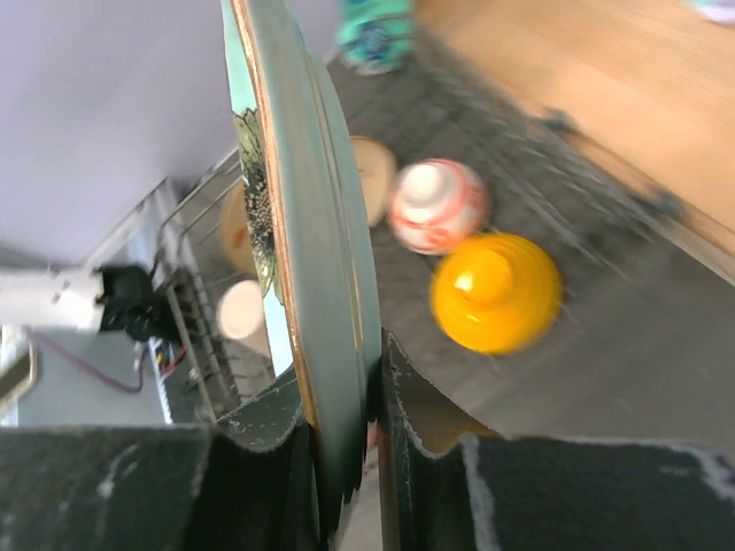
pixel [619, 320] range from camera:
0.406 m
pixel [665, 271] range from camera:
0.400 m
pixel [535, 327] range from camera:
0.421 m
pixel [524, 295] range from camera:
0.410 m
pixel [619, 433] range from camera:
0.380 m
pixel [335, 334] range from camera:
0.086 m
